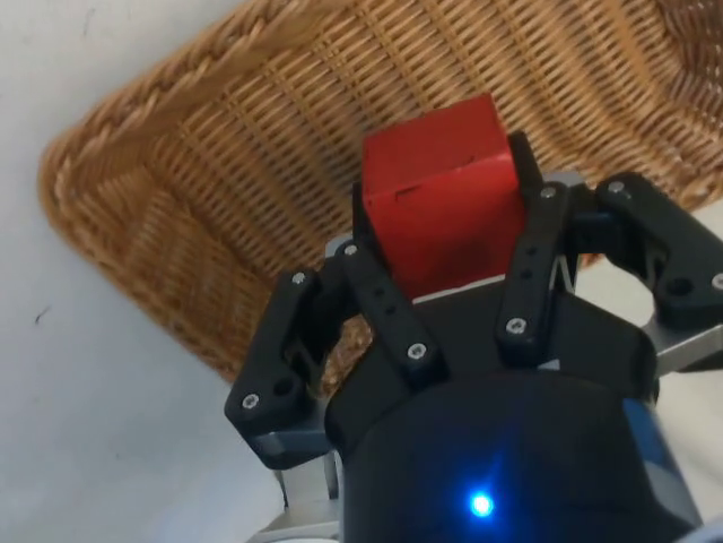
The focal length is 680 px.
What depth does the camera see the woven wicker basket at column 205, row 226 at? It's about 35.3cm away.
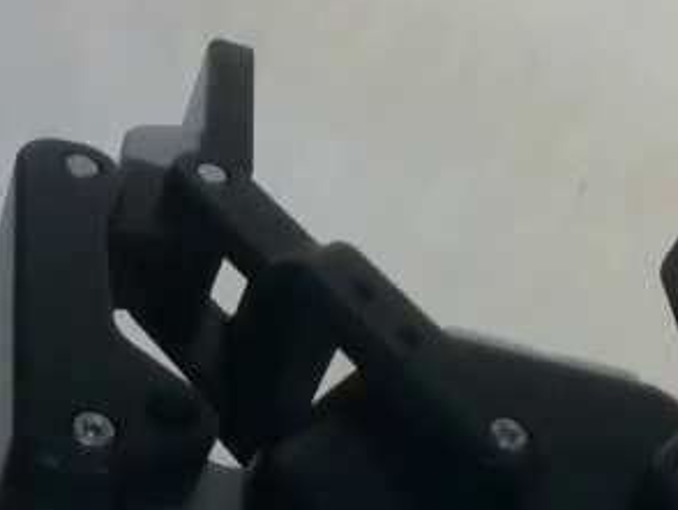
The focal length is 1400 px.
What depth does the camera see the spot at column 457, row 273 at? It's about 47.8cm away.
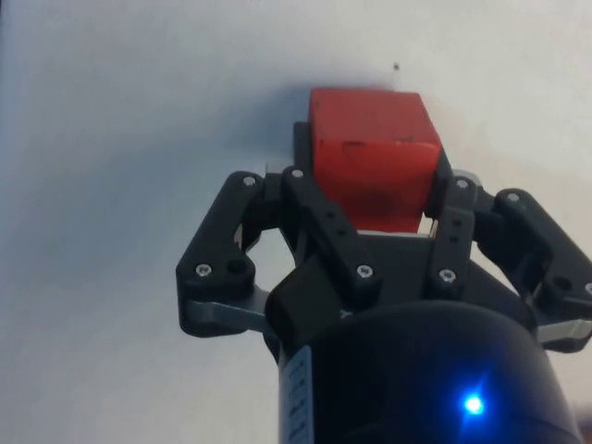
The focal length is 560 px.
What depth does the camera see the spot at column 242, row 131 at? It's about 28.3cm away.
